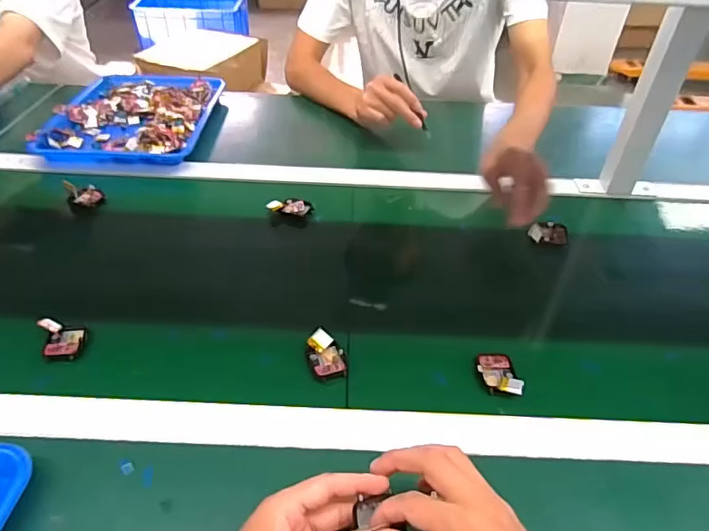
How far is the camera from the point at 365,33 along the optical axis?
1016 millimetres

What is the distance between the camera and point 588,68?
7.836 ft

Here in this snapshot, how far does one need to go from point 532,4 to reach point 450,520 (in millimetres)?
827

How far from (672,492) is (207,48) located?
254.0cm

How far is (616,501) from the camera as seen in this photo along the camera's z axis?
445 mm

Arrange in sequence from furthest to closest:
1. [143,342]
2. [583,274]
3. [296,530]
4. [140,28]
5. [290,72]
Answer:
[140,28] → [290,72] → [583,274] → [143,342] → [296,530]

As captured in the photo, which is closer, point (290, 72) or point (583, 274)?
point (583, 274)

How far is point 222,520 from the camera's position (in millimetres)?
416

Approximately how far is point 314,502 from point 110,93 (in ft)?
2.80

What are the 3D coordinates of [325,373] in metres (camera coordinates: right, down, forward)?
(-0.029, 0.108, 0.512)

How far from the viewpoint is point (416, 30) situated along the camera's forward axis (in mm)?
967

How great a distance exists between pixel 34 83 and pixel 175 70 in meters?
1.45

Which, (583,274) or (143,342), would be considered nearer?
(143,342)

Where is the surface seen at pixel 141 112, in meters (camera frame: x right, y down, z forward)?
(-0.363, -0.261, 0.879)

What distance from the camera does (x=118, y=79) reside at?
964mm

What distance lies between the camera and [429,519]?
0.33 metres

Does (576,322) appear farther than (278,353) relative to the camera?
Yes

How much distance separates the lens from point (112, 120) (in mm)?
868

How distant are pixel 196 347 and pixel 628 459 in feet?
1.42

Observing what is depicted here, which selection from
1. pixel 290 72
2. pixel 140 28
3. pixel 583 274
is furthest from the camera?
pixel 140 28

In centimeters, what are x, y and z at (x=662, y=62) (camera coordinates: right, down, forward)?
(39.1, -25.8, 65.3)

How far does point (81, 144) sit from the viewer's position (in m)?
0.81

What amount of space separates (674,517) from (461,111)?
0.82 meters
